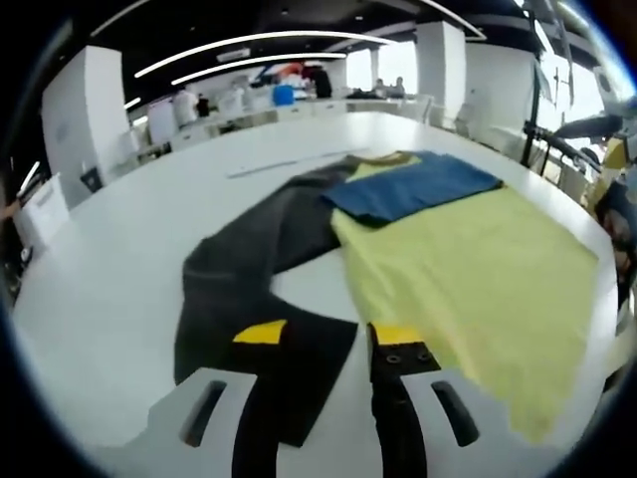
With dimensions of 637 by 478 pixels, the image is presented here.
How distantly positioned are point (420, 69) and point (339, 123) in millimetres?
4549

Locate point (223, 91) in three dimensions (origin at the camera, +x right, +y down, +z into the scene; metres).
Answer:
(-2.922, -4.075, 4.448)

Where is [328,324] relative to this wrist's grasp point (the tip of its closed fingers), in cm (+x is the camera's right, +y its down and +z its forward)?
(0.4, 0.5, 0.0)

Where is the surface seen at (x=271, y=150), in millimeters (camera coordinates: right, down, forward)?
(-125, -190, 442)

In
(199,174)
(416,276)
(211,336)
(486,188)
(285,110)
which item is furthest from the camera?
(285,110)

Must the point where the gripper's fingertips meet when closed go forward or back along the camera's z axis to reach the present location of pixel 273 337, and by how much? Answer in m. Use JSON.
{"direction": "back", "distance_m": 0.031}

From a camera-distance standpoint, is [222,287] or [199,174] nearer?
[222,287]

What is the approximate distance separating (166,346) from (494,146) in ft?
16.730

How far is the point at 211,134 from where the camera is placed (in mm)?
1887

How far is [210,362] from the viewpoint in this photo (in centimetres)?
10.0

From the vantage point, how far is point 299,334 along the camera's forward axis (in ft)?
0.391

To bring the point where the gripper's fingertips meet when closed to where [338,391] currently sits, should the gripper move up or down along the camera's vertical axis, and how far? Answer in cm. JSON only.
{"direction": "down", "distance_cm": 3.4}

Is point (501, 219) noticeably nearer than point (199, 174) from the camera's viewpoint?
Yes

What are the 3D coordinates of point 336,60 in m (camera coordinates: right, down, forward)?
(0.301, -5.063, 4.589)

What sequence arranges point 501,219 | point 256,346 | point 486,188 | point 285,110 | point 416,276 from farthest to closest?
point 285,110 > point 486,188 > point 501,219 > point 416,276 > point 256,346

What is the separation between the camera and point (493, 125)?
2.905 m

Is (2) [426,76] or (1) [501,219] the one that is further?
(2) [426,76]

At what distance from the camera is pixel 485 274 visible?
0.459ft

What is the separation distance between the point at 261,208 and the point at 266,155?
226 millimetres

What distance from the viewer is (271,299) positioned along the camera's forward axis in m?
0.141

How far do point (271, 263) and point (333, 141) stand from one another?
1.264 feet

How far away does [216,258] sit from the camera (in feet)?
0.571

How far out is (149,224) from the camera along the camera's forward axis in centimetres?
24.2

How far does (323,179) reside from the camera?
0.277 meters

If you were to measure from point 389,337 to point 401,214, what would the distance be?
138mm

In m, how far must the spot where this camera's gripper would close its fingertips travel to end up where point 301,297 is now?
0.026

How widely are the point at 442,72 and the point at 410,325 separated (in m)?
4.656
